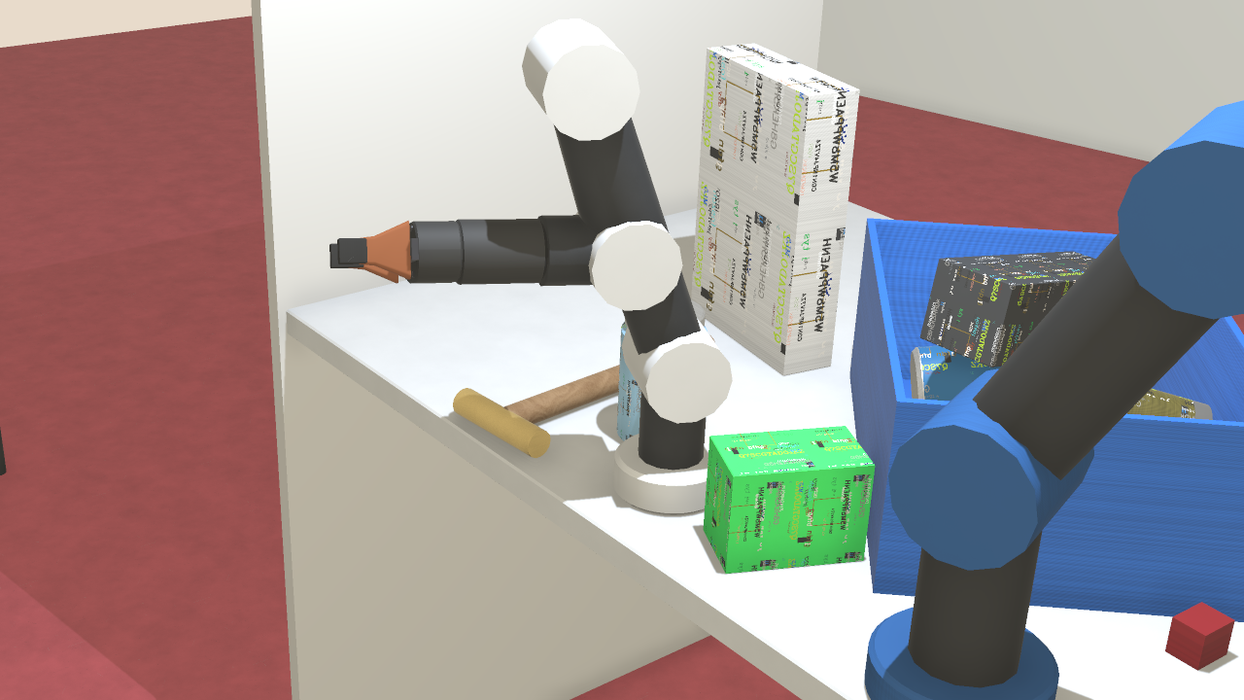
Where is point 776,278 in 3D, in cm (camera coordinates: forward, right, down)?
(160.1, 15.4, -7.2)

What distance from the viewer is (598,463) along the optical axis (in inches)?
56.72

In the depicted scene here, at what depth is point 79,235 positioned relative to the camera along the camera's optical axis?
3.778 metres

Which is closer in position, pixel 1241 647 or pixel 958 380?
pixel 1241 647

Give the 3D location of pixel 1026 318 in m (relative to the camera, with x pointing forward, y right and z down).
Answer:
(1.307, 0.331, -0.026)

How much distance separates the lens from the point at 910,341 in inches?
62.99

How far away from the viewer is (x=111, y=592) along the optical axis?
244.6 cm

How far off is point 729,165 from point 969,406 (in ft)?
2.144

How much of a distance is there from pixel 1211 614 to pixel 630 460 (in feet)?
1.577

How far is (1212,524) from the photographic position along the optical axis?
121.6 cm

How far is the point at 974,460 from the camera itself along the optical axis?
3.331 feet

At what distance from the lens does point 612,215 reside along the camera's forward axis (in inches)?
49.33

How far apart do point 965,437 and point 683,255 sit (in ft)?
3.039

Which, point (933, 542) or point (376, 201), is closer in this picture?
point (933, 542)

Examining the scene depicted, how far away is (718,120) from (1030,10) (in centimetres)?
334.0

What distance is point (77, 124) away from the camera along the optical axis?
14.928ft
